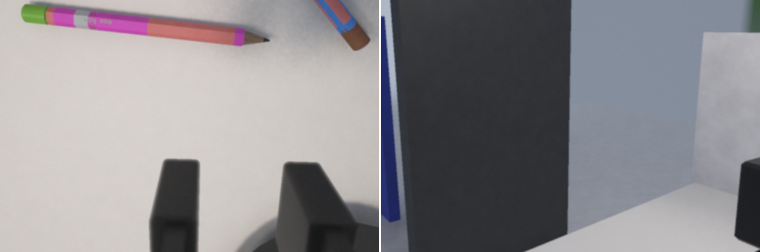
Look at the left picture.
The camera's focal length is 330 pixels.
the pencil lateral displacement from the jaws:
Left 4.4 centimeters.
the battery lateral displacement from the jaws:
Right 6.2 centimeters.
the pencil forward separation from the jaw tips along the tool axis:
10.9 centimeters.
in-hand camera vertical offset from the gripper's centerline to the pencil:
Up 3.1 centimeters.
